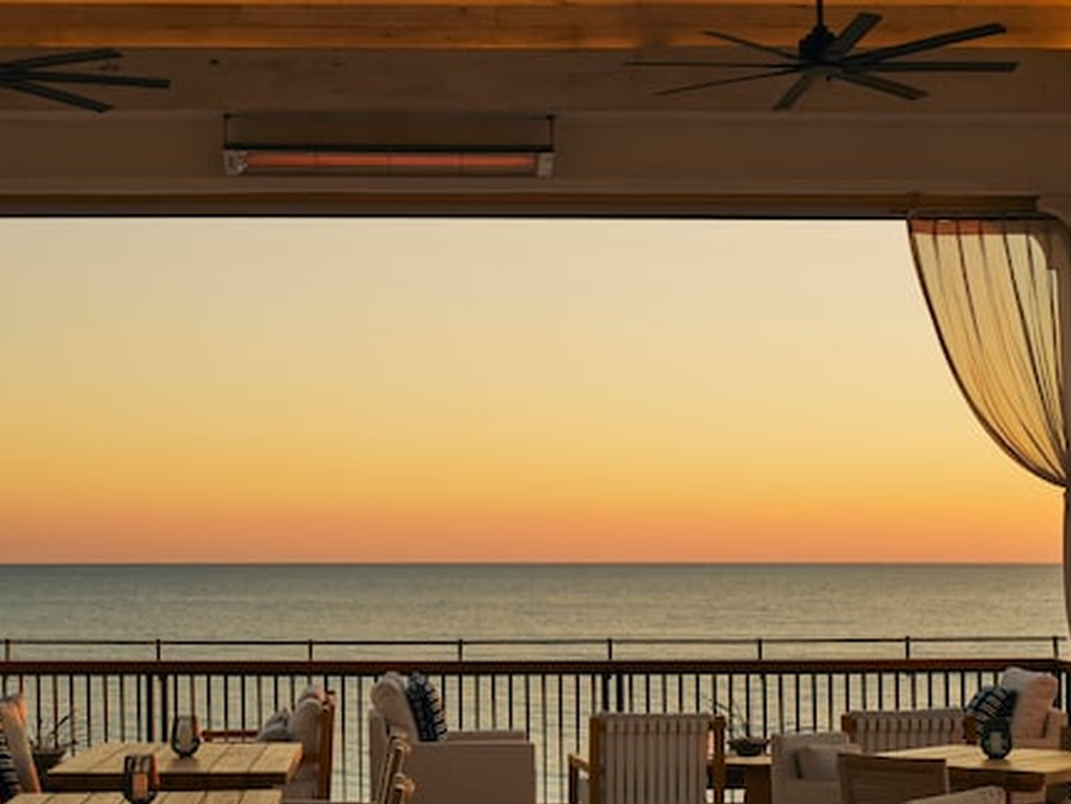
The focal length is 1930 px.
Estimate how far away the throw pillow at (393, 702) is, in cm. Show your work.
Edge pixels: (393, 671), (412, 740)
Physical size ≈ 35.3 cm
Apparent size = √((412 − 393)² + (740 − 671)²) = 72 px
Distance = focal length × physical size ÷ apparent size = 1930 × 35.3 ÷ 72 = 946.2 cm
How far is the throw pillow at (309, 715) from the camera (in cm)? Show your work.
Edge pixels: (321, 686), (304, 751)
Physical size ≈ 30.9 cm
Apparent size = √((321 − 304)² + (751 − 686)²) = 67 px
Distance = focal length × physical size ÷ apparent size = 1930 × 30.9 ÷ 67 = 890.1 cm
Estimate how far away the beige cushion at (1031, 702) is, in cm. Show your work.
Edge pixels: (1021, 667), (1021, 744)
Physical size ≈ 37.9 cm
Apparent size = 744 − 667 = 77 px
Distance = focal length × physical size ÷ apparent size = 1930 × 37.9 ÷ 77 = 950.0 cm
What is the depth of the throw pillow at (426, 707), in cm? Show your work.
Edge pixels: (416, 672), (437, 741)
Physical size ≈ 36.2 cm
Apparent size = √((437 − 416)² + (741 − 672)²) = 72 px
Distance = focal length × physical size ÷ apparent size = 1930 × 36.2 ÷ 72 = 970.4 cm
